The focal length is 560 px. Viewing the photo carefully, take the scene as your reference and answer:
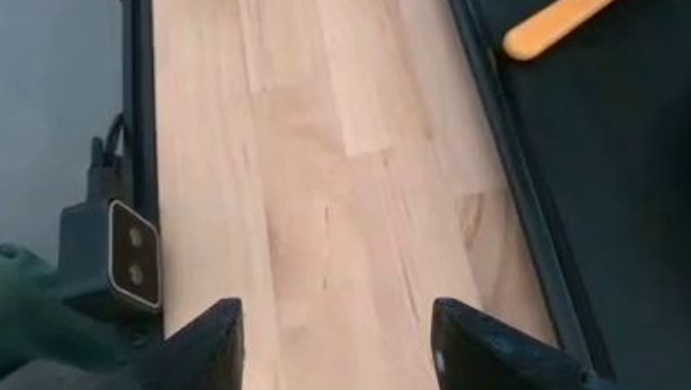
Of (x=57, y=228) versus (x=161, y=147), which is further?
(x=57, y=228)

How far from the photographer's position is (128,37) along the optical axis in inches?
14.00

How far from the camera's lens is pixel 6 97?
1479mm

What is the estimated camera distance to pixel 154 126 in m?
0.32

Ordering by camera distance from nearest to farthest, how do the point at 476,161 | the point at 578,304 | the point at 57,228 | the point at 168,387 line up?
the point at 168,387
the point at 578,304
the point at 476,161
the point at 57,228

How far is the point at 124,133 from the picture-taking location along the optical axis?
32.1 cm

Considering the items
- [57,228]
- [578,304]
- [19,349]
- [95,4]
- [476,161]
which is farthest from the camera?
[95,4]

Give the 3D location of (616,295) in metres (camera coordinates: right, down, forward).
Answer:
(0.116, 0.044, 0.250)

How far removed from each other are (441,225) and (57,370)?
1.18 m

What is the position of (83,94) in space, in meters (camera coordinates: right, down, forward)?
(-0.703, -0.270, 1.445)

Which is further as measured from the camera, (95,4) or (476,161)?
(95,4)

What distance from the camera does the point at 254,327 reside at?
0.26m

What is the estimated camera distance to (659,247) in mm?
258

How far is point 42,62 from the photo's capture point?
1.52m

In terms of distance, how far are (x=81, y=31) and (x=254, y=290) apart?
5.081 feet

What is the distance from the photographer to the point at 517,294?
25.8 centimetres

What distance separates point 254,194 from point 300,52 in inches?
3.68

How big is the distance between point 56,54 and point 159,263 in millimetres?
1511

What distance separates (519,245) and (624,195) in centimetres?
5.3

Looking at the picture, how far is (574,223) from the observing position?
0.27 m

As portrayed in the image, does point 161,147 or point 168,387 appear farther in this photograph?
point 161,147

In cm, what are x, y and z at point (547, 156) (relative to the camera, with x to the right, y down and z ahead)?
(9.7, -1.8, 28.3)
